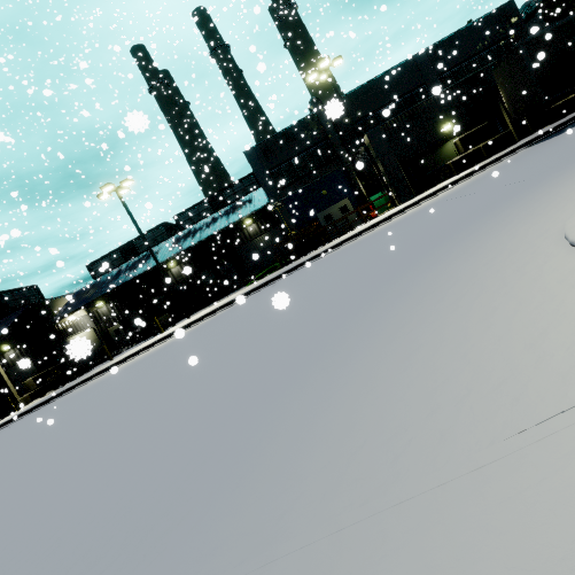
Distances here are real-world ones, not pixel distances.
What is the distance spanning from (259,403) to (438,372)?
6.02ft

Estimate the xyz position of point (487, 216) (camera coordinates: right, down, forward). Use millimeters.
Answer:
(3548, -1270, 6205)

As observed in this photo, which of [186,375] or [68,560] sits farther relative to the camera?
[186,375]

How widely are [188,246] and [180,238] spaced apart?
4.65m

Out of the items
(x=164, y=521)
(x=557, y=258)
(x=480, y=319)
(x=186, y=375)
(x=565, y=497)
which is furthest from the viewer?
(x=186, y=375)

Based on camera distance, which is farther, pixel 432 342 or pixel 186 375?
pixel 186 375

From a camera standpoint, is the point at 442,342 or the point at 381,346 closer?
the point at 442,342

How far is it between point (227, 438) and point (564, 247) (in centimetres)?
339

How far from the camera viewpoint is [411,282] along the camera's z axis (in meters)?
4.72

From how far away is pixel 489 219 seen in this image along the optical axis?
5.83 m

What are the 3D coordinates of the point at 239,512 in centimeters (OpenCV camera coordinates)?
(-26, 124, 217)

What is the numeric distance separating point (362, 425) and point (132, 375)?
38.2 ft

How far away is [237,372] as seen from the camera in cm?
528

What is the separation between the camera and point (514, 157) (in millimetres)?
15084

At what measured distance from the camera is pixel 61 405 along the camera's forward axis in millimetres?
16024

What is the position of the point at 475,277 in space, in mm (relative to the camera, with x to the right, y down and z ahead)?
(1938, -113, 3648)

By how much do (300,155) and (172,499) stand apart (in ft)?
100

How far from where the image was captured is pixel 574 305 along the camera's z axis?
2187 mm

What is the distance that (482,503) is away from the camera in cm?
136

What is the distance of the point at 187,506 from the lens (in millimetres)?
2546

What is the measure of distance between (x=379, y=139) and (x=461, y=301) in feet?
69.8

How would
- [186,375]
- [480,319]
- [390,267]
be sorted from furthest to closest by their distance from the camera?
1. [186,375]
2. [390,267]
3. [480,319]

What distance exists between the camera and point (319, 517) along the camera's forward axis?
5.84 ft
